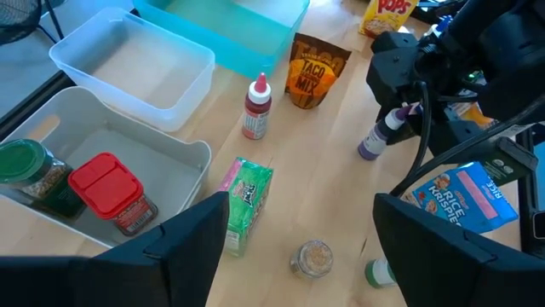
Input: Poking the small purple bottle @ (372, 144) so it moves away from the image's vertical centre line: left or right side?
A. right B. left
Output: B
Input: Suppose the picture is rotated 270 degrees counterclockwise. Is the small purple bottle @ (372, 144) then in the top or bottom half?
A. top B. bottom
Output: B
